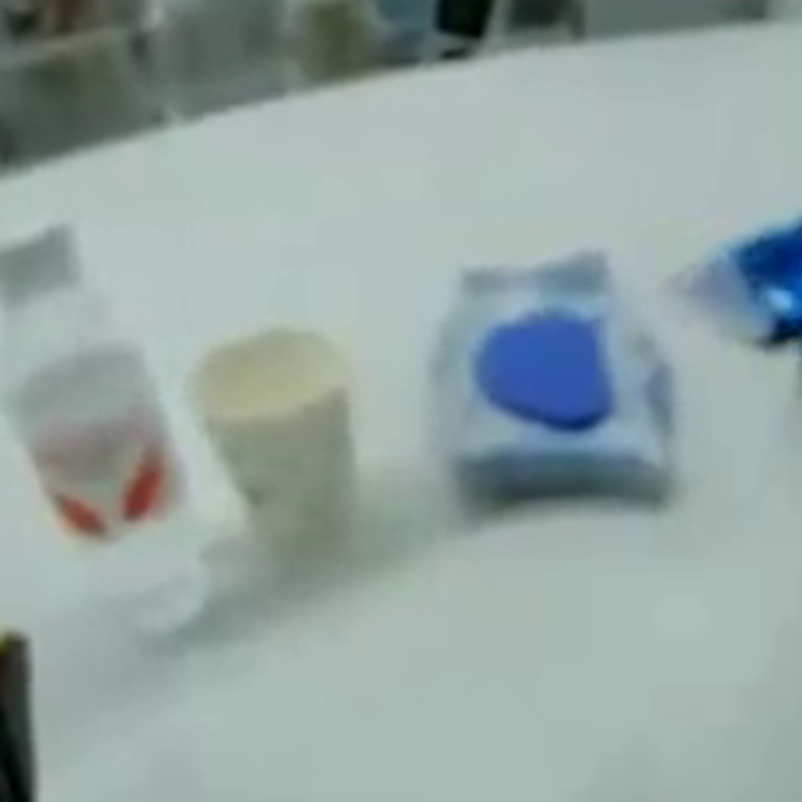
What gripper opening do I need for the paper cup? A rough figure will do.
=> 6 cm
Measure the small blue packet at (789,278) to the paper cup at (267,390), straight line. A rough figure will do.
=> 37 cm
Which lies at a shorter distance from the camera: the small blue packet at (789,278) or the bottle?
=> The bottle
How much does the paper cup measure along its longest side? A rough figure will do.
=> 9 cm
